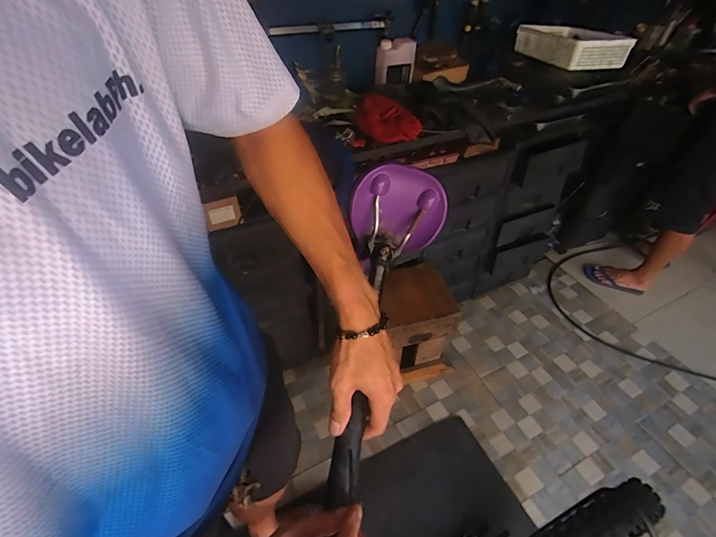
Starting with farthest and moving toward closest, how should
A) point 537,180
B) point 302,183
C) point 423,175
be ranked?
point 537,180
point 423,175
point 302,183

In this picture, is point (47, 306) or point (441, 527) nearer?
point (47, 306)

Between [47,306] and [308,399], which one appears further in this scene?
[308,399]

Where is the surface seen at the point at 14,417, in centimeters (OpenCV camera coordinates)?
(-17.4, 7.5, 18.8)

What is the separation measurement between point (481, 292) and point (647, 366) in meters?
0.733

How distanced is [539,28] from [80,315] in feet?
5.644

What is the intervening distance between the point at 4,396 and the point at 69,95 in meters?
0.148

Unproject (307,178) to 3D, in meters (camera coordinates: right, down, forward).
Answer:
(-0.053, -0.095, 0.390)

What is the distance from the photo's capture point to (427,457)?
1.348 m

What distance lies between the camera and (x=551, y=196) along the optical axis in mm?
1599

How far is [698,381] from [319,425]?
152.2 centimetres

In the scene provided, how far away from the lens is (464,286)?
5.861 feet

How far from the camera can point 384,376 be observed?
0.410m

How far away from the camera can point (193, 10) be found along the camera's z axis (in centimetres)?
25.2

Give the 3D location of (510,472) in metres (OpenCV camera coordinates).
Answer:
(0.520, 0.694, 1.260)

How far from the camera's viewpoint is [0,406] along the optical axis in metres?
0.180

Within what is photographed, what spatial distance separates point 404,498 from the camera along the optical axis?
127.1cm

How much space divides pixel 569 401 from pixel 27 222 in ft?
5.559

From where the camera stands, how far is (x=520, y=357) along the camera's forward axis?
5.265ft

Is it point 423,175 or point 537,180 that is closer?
point 423,175

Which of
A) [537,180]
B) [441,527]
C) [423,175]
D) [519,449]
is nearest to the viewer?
[423,175]

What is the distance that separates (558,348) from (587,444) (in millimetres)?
418

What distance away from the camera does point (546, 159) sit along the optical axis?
140.9 centimetres
